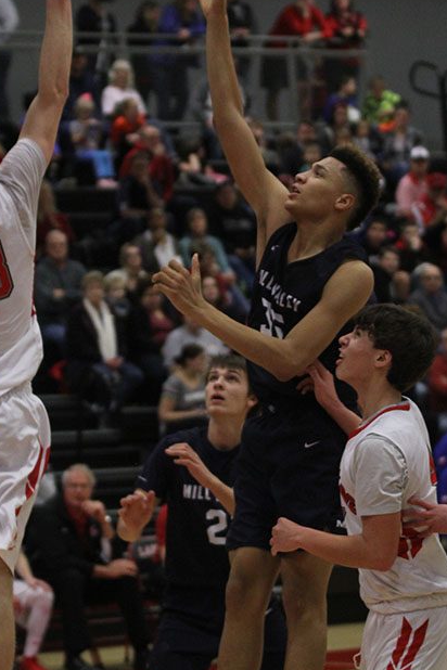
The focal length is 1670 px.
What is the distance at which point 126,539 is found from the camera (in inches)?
283

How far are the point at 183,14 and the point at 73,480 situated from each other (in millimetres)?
8311

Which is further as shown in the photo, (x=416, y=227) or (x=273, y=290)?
(x=416, y=227)

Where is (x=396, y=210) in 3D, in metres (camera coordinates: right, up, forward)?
(1.96, 1.41, 18.86)

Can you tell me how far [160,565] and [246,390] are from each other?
5.40m

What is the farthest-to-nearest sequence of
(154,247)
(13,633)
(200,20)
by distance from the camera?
(200,20), (154,247), (13,633)

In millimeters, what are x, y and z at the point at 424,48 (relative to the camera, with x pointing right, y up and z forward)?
(3013, 4296, 24981)

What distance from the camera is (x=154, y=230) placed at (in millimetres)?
16089

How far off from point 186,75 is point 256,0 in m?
5.83

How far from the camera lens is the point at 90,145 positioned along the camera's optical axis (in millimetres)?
17458

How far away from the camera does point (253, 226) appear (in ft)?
57.7

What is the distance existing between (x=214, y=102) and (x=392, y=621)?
77.3 inches

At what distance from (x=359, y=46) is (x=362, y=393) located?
15232 millimetres

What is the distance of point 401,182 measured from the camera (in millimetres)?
18940

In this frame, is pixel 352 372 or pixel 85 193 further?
pixel 85 193

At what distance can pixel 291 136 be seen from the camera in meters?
18.2

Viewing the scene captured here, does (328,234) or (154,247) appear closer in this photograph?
(328,234)

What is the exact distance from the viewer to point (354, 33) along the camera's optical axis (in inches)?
802

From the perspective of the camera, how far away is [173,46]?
63.0 feet

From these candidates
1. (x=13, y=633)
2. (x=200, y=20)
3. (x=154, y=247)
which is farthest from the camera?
(x=200, y=20)

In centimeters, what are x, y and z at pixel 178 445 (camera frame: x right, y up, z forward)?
(-19, -46, 689)

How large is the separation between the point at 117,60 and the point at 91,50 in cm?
40

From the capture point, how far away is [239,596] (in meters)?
5.76
